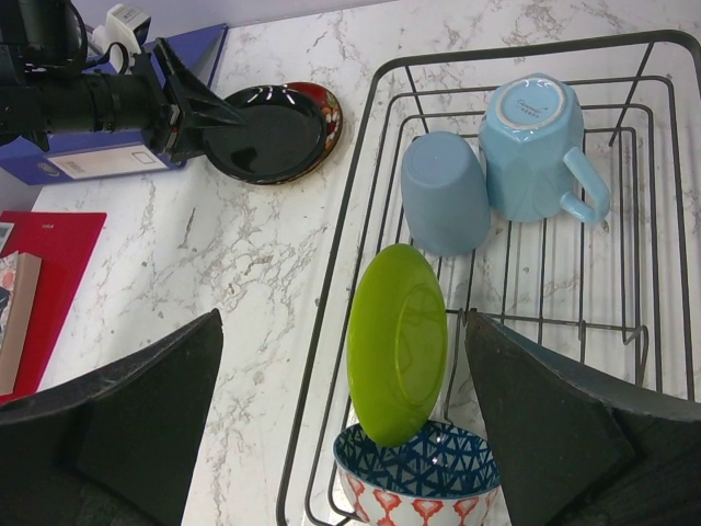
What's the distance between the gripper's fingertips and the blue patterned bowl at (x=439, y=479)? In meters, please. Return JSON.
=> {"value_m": 0.242}
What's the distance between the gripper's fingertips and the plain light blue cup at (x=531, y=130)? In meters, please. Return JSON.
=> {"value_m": 0.232}
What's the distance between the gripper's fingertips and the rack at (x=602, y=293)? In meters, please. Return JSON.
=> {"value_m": 0.313}
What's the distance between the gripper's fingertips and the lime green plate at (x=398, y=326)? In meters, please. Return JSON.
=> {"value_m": 0.154}
